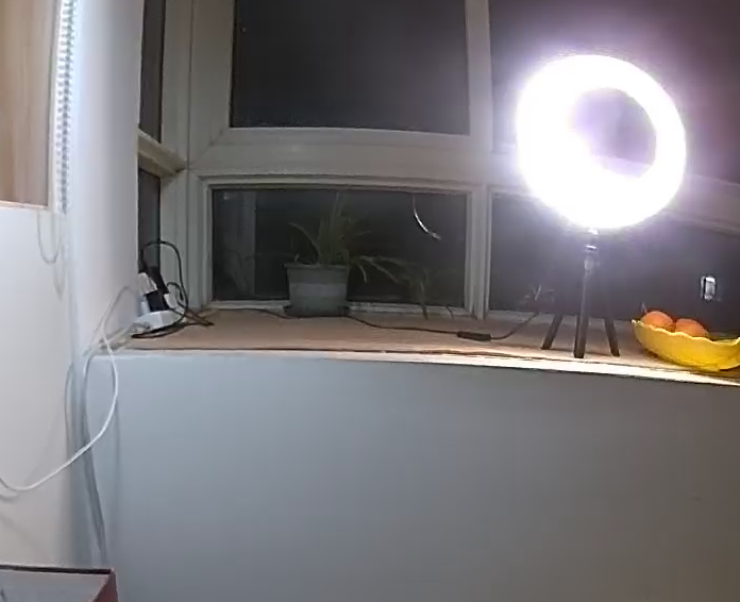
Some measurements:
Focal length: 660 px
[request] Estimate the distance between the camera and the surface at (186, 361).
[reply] The distance between the camera and the surface at (186, 361) comes out to 32.0 inches.
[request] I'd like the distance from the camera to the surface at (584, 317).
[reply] The estimated depth of the surface at (584, 317) from the camera is 37.1 inches.
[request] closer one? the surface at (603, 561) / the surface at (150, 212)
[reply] Out of the surface at (603, 561) and the surface at (150, 212), closest to the camera is the surface at (603, 561).
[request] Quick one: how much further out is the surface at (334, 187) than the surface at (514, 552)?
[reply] Relative to the camera, the surface at (334, 187) is deeper than the surface at (514, 552) by 26.8 inches.
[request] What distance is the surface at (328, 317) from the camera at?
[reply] From where the picture was taken, the surface at (328, 317) is about 52.7 inches away.
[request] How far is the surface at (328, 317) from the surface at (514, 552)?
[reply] The distance separating the surface at (328, 317) and the surface at (514, 552) is roughly 25.5 inches.
